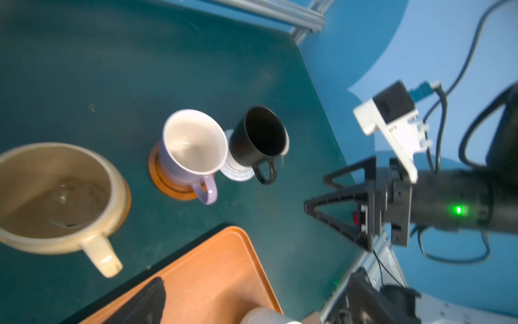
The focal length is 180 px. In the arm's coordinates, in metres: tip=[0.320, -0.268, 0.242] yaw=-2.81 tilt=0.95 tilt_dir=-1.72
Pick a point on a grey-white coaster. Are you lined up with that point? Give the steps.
Grey-white coaster: at (238, 174)
Spot straight below the gripper: (171, 260)
Gap right in the image ≈ 0.104 m
Gap up in the image ≈ 0.146 m
Image right, in the arm's axes = (cos(yaw), sin(yaw)) = (cos(-2.81), sin(-2.81)) = (-0.946, -0.326)
Image up, in the arm's axes = (-sin(yaw), cos(yaw)) = (0.326, -0.946)
Move = gap right × image right + gap up × image up = 0.104 × (-0.946, -0.326) + 0.146 × (0.326, -0.946) = (-0.051, -0.172) m
Goal = tip + move = (0.320, -0.268) + (-0.051, -0.172) = (0.269, -0.440) m
Distance to move = √((-0.051)² + (-0.172)²) = 0.179 m
Lined up (within 0.02 m)? 0.179 ≥ 0.02, so no
